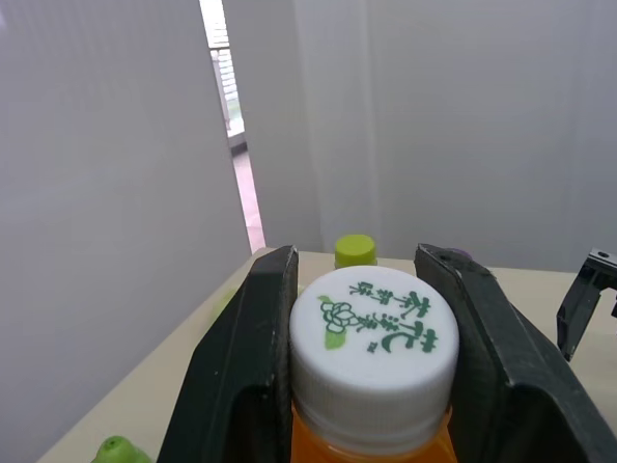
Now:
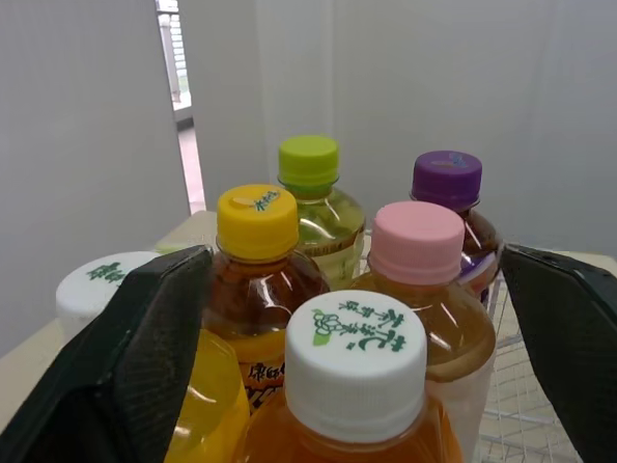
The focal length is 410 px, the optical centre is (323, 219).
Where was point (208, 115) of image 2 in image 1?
[264, 153]
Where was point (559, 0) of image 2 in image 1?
[583, 27]
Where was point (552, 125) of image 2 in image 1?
[584, 142]
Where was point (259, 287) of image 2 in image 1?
hidden
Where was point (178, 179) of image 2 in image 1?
[238, 207]
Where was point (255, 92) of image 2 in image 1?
[302, 128]
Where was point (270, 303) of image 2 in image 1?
hidden
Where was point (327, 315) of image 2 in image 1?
moved
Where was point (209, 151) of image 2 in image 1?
[263, 180]
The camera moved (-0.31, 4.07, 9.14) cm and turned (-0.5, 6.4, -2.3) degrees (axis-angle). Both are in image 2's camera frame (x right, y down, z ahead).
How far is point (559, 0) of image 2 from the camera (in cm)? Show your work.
Match in image 1: (583, 27)
Lens distortion: small
With the camera's turn undone = (583, 27) rotated by (0.5, -6.4, 2.3) degrees = (531, 44)
Disparity in y = 44 - 0 = 44 px
Pixels from centre = 44 - 219 = -175 px
Depth = (focal length × move down - pixels from centre × move ahead) / disparity = (410 × 4.07 - (-175) × 9.14) / 44 = (1668.7 - (-1599.5)) / 44 = 3268.2 / 44 = 74.3 cm
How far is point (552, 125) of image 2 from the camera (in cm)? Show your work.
Match in image 1: (584, 142)
Lens distortion: small
With the camera's turn undone = (584, 142) rotated by (0.5, -6.4, 2.3) degrees = (527, 152)
Disparity in y = 152 - 125 = 27 px
Pixels from centre = 152 - 219 = -67 px
Depth = (focal length × move down - pixels from centre × move ahead) / disparity = (410 × 4.07 - (-67) × 9.14) / 27 = (1668.7 - (-612.38)) / 27 = 2281.08 / 27 = 84.5 cm
